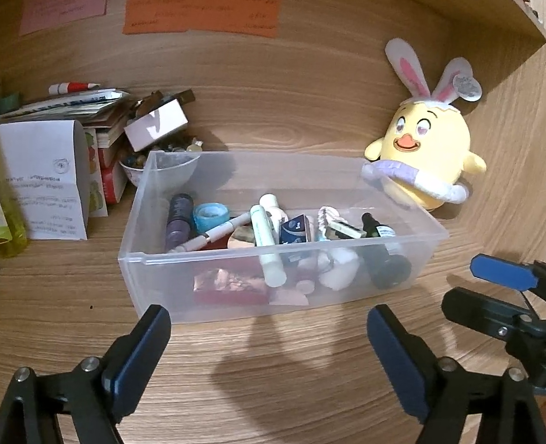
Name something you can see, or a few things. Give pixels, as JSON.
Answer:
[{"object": "clear bin", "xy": [225, 298]}]

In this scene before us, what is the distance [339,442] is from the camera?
12.5 centimetres

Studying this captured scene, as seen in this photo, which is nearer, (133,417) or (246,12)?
(133,417)

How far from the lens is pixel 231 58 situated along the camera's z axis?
12.65 inches

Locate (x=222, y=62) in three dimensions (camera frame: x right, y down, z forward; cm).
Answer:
(-6.8, -21.8, 32.2)

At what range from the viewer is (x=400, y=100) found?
411mm

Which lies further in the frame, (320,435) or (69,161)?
(69,161)

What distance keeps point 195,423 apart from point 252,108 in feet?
1.24

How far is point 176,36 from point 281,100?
18.0 cm

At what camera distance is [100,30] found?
23.9 centimetres

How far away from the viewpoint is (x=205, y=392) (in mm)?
147

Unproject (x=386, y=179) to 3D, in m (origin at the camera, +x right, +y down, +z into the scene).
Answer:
(0.129, -0.049, 0.289)

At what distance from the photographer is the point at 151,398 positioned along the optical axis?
0.13m

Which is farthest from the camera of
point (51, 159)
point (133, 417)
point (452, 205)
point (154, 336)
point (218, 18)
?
point (452, 205)

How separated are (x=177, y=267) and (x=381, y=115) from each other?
1.405 ft

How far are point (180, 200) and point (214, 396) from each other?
19.0cm

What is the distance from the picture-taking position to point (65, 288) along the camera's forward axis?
18.8cm

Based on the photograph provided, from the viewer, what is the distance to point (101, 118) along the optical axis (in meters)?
0.23
